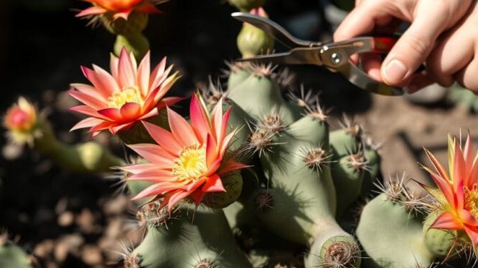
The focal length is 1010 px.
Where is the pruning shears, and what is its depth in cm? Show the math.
Position in the image: (325, 53)
Edges: (231, 16), (403, 88)
Size in pixels = √((403 - 231)² + (88 - 16)²) = 186 px
True size ≈ 14.3 cm
Depth = focal length · true size / size in pixels = 1010 · 14.3 / 186 = 77.7 cm
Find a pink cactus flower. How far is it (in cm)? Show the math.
Position in the image: (186, 155)
Edges: (135, 199), (230, 111)
Size in pixels = √((230 - 135)² + (199 - 111)²) = 129 px
True size ≈ 7.9 cm
Depth = focal length · true size / size in pixels = 1010 · 7.9 / 129 = 61.9 cm
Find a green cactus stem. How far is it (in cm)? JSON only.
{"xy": [393, 248], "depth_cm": 67.1}
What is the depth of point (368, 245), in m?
0.677
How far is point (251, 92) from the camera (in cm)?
71.6
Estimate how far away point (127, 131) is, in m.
0.640
